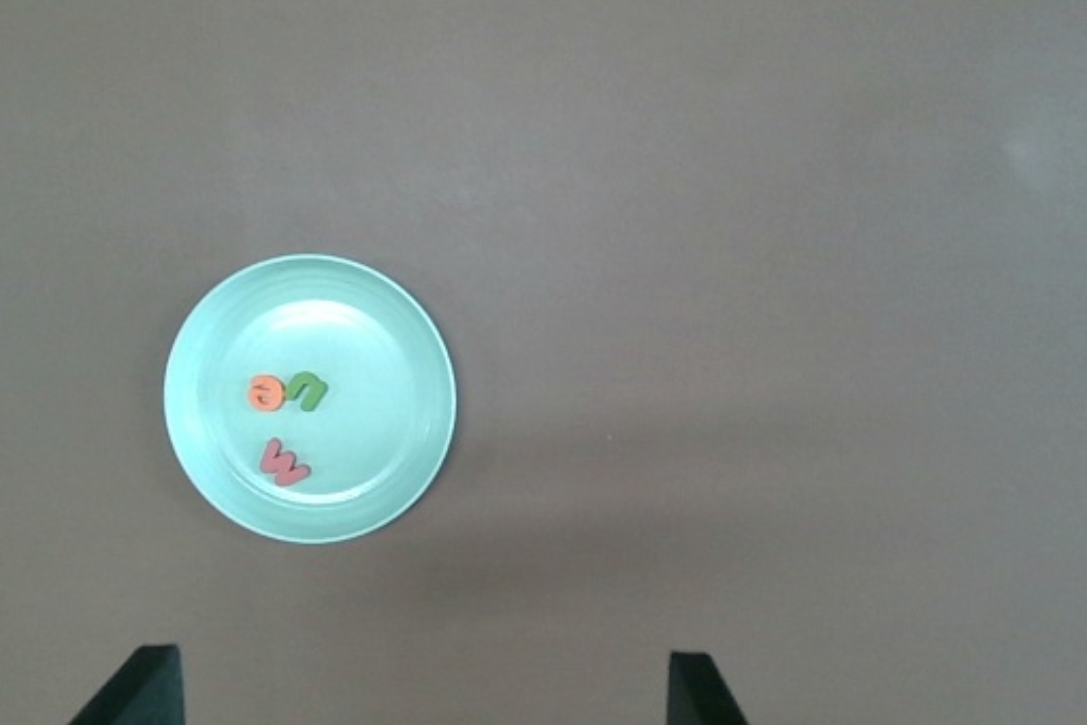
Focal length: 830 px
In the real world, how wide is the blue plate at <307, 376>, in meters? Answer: Roughly 0.198m
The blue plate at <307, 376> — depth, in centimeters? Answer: Roughly 58.0cm
